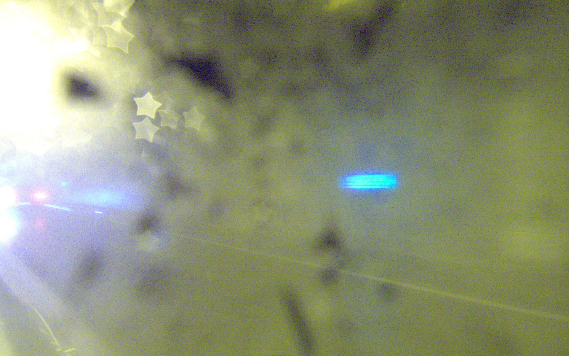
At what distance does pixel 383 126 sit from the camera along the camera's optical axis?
20.2 feet

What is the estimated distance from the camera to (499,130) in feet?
16.1

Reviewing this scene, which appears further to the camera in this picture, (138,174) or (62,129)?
(62,129)

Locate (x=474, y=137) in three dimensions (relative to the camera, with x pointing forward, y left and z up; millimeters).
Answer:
(5090, -3347, 668)

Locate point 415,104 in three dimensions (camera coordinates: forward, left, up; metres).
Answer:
(5.71, -2.61, 1.36)

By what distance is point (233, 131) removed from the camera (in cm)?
927

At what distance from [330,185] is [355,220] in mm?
1002

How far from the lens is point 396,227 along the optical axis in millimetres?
5802

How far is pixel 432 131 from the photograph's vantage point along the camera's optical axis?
218 inches

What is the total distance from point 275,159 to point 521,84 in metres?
5.36

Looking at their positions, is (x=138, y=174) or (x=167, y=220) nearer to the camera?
(x=167, y=220)

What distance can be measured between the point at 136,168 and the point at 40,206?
492 cm

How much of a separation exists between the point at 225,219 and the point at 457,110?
6.77m

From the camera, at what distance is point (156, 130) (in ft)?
40.6

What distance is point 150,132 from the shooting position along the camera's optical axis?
12.7 metres

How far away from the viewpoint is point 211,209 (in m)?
9.96

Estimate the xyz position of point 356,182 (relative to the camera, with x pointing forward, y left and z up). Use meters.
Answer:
(6.50, -1.68, -0.12)

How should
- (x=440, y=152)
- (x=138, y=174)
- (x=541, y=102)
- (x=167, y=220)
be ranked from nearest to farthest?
(x=541, y=102) < (x=440, y=152) < (x=167, y=220) < (x=138, y=174)

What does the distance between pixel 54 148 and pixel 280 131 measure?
2313cm

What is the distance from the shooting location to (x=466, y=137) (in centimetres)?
519

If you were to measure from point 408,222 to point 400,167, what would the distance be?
1.07 metres

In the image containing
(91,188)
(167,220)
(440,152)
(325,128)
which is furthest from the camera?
(91,188)

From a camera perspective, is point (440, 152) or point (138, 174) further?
point (138, 174)
